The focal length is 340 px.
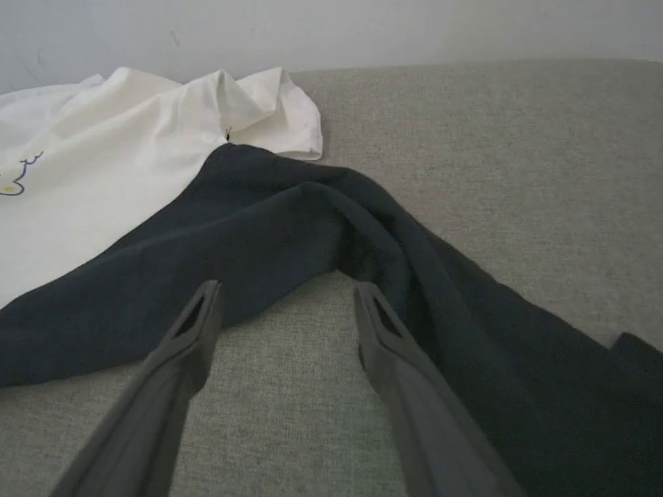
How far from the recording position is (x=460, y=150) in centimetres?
24.1

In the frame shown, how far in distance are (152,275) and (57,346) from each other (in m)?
0.058

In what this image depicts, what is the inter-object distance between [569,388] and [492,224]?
9.0cm

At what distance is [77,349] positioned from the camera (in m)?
0.154

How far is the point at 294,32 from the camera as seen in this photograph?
1.360 feet

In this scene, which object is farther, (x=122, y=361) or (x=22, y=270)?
(x=22, y=270)

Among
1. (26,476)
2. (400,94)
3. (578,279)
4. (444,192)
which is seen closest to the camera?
(26,476)

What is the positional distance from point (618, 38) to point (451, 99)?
0.295 metres

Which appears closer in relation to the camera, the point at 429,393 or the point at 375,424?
the point at 429,393

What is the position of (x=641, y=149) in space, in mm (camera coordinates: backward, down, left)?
(-245, -66, -207)

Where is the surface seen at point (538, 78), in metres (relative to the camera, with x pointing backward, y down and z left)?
(-0.305, -0.145, -0.175)

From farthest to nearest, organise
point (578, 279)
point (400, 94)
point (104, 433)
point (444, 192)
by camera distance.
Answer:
point (400, 94) > point (444, 192) > point (578, 279) > point (104, 433)

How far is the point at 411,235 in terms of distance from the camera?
6.64 inches

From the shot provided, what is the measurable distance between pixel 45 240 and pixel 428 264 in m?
0.231

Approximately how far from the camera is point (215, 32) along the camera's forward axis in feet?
1.361

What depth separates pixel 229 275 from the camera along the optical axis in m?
0.169

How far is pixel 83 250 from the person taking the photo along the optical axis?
19.2 cm

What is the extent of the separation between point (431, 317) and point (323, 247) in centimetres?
5.9

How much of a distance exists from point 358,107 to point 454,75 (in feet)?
0.334

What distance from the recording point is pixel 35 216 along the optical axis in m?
0.209

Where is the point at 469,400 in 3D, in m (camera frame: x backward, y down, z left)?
(-0.142, 0.061, -0.054)

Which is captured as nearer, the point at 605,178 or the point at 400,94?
the point at 605,178

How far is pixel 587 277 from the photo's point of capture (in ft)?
0.605
